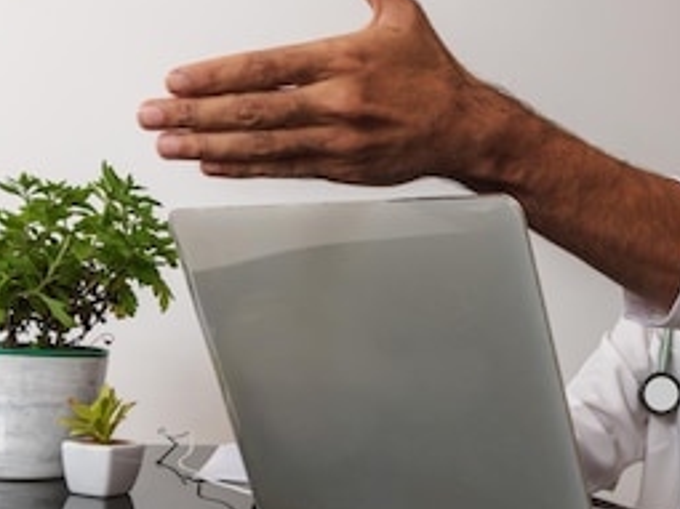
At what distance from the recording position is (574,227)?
761 millimetres

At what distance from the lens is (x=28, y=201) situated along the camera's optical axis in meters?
1.19

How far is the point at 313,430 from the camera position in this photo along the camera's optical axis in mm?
805

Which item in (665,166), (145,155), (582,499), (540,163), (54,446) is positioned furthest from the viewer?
(665,166)

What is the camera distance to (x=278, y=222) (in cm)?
75

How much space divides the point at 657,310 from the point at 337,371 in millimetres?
231

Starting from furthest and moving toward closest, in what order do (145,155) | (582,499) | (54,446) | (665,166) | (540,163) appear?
1. (665,166)
2. (145,155)
3. (54,446)
4. (540,163)
5. (582,499)

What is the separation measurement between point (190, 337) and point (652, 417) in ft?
1.99

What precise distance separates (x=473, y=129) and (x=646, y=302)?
0.68ft

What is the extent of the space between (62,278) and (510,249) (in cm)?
64

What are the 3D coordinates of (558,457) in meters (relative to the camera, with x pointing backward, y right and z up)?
(-0.64, 0.11, -0.10)

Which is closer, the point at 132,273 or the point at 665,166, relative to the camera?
the point at 132,273

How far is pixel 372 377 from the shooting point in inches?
28.7

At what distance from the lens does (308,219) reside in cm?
73

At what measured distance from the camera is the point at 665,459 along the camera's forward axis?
1504mm

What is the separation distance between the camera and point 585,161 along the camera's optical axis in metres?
0.76

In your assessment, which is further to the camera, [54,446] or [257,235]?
[54,446]

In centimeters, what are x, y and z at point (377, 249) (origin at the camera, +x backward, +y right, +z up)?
(-68, 2, 0)

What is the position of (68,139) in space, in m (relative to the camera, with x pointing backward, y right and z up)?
(-1.71, -0.34, 0.14)

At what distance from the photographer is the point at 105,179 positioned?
1.22m

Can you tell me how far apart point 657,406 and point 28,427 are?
2.23 feet

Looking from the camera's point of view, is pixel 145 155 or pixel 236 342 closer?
pixel 236 342

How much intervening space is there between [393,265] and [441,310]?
0.04 m
